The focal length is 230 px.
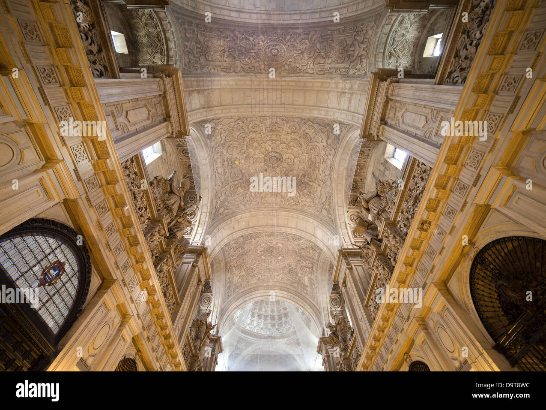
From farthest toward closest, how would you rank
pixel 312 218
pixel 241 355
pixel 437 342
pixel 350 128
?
pixel 241 355, pixel 312 218, pixel 350 128, pixel 437 342

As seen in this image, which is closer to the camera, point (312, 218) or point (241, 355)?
point (312, 218)

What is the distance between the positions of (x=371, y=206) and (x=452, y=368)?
504 centimetres

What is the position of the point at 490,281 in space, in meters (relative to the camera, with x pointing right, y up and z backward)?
(3.91, -1.37, -4.21)

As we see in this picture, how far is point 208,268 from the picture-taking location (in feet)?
38.0

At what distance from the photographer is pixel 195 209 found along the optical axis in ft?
30.4

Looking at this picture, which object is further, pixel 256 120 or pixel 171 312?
pixel 256 120

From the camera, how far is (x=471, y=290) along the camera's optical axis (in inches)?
177

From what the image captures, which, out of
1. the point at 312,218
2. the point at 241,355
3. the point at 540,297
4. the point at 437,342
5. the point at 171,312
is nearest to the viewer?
the point at 540,297

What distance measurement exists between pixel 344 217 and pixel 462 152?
7.89 meters

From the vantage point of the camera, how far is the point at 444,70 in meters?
4.95

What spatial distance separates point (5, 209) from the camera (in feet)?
9.77

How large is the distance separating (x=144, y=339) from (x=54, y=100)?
590cm

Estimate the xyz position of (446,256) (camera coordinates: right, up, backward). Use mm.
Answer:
(3569, -1052, -4801)

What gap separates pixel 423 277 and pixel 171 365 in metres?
8.29

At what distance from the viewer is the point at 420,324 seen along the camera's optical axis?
5.52m

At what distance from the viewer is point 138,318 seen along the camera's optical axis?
6.01 m

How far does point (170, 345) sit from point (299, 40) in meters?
12.0

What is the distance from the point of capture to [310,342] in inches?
794

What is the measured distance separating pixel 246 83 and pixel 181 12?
3219mm

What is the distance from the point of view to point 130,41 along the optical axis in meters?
7.57

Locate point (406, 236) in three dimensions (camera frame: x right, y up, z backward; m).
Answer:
(3.65, -0.86, -6.39)

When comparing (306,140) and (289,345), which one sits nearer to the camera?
(306,140)
